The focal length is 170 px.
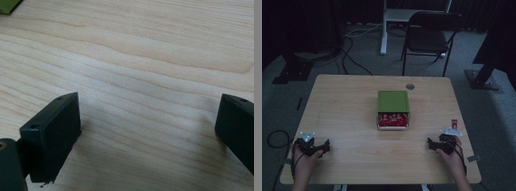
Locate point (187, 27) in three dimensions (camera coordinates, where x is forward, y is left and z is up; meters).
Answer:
(0.140, -0.049, 0.056)

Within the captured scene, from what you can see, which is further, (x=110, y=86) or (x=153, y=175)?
(x=110, y=86)

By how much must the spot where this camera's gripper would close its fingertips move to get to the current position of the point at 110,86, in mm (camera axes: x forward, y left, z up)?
(4, 23, 13)

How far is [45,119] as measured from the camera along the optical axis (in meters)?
0.06

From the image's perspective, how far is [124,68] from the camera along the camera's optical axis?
12.2 cm

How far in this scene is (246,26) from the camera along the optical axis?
13.9 cm

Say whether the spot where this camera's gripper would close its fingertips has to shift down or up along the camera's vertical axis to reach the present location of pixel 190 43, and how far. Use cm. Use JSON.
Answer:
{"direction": "up", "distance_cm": 4.7}

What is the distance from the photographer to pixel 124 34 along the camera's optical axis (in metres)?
0.14

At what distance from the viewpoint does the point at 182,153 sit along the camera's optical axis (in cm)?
9.5

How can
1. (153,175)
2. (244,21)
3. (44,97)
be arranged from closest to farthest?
(153,175) < (44,97) < (244,21)

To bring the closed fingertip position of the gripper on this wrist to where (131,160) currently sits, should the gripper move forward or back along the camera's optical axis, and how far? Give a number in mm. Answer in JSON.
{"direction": "back", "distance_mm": 18}

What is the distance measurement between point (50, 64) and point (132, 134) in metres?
0.08

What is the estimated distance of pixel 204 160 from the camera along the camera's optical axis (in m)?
0.09

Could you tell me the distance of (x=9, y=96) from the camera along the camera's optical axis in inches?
4.46

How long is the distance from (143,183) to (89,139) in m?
0.04

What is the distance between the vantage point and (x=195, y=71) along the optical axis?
4.71 inches

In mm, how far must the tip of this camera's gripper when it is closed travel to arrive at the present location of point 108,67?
37

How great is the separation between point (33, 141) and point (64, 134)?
0.01 meters

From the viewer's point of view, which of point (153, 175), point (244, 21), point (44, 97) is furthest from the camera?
point (244, 21)

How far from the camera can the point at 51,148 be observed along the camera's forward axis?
6.5 cm

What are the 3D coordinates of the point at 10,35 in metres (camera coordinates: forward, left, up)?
(0.140, 0.093, 0.048)

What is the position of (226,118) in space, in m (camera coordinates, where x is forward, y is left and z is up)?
(0.080, -0.047, -0.011)

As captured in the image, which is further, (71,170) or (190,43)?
(190,43)

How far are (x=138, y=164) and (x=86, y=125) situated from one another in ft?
0.12

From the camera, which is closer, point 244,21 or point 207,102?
point 207,102

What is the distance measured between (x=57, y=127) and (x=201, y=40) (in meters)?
0.12

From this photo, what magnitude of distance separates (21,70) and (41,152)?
86 mm
